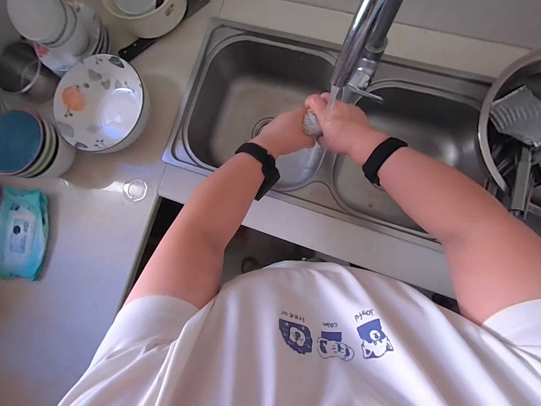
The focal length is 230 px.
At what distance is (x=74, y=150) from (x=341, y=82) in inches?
25.02

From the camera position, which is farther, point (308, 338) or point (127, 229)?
point (127, 229)

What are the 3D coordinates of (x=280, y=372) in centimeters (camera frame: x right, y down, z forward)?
(0.7, 12.3, 16.7)

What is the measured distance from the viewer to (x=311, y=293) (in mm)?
257

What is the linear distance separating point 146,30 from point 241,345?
720mm

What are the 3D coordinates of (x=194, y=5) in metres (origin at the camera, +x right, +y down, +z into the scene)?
(-0.198, -0.512, 0.596)

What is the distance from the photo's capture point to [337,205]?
0.530 metres

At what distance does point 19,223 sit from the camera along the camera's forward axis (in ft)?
1.969

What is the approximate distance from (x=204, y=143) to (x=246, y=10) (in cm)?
34.6

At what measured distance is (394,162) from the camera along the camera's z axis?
0.329 metres

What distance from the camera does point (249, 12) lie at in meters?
0.576

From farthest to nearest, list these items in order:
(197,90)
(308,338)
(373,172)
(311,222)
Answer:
(197,90) → (311,222) → (373,172) → (308,338)

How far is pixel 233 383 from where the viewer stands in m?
0.155

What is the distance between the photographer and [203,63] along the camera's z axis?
1.899 ft

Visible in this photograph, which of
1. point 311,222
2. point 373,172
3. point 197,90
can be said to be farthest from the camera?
point 197,90

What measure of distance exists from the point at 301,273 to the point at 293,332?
0.279ft

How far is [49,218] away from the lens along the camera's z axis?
60.9cm

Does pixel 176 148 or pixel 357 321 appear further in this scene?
pixel 176 148

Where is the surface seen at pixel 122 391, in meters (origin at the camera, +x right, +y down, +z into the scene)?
(-0.094, 0.119, 0.145)

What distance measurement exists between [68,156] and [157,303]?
22.32 inches

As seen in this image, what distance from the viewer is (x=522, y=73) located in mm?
474

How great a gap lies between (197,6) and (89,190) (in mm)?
552

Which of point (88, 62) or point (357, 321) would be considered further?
point (88, 62)
